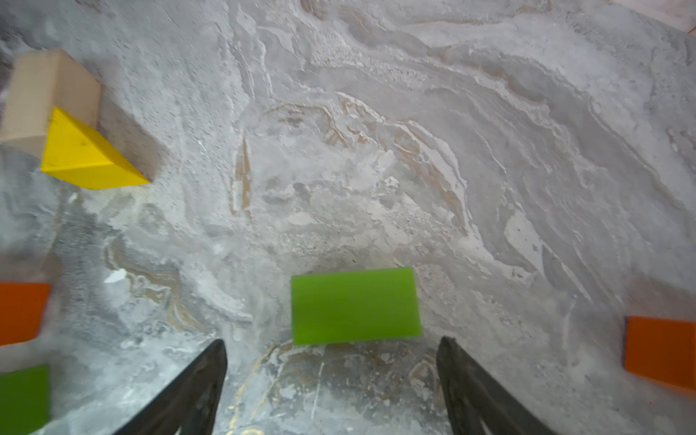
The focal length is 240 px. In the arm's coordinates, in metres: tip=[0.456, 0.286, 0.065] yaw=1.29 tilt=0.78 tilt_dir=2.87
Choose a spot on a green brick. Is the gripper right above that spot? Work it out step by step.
Green brick: pixel (355, 304)
Spot straight below the gripper: (335, 345)
Offset right in the image ≈ 0.010 m
Offset up in the image ≈ 0.016 m
Image right, in the arm's axes = (cos(yaw), sin(yaw)) = (cos(1.29), sin(1.29)) = (0.277, 0.961)
Image up, in the arm's axes = (-sin(yaw), cos(yaw)) = (-0.961, 0.277)
Move = offset right × image right + offset up × image up = 0.010 × (0.277, 0.961) + 0.016 × (-0.961, 0.277) = (-0.013, 0.014) m
New position = tip + move = (0.456, 0.286) + (-0.013, 0.014) = (0.443, 0.300) m
Length of the move = √((-0.013)² + 0.014²) = 0.019 m
Lined up (within 0.02 m)? 0.019 < 0.02, so yes
